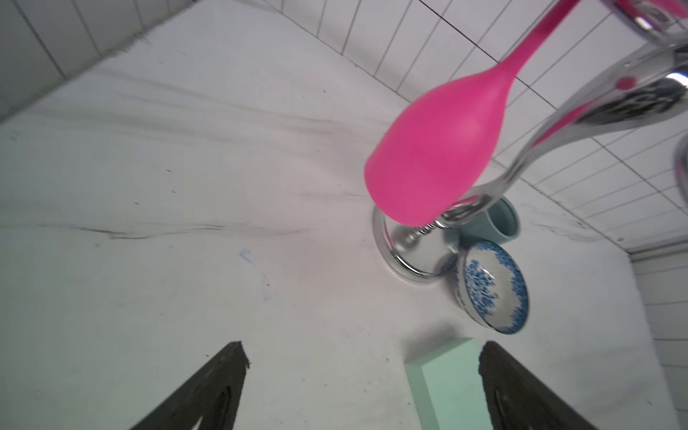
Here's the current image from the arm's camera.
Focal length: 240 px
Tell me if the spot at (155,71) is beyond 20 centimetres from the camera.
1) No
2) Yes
2
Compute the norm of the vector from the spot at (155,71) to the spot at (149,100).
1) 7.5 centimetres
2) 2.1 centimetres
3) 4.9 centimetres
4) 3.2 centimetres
3
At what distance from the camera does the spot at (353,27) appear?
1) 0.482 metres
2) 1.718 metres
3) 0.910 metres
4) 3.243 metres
1
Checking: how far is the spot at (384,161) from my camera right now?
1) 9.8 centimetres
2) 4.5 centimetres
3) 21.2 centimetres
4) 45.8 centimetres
3
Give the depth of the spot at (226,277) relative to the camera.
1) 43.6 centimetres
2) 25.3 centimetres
2
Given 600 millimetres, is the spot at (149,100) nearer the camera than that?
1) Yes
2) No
1
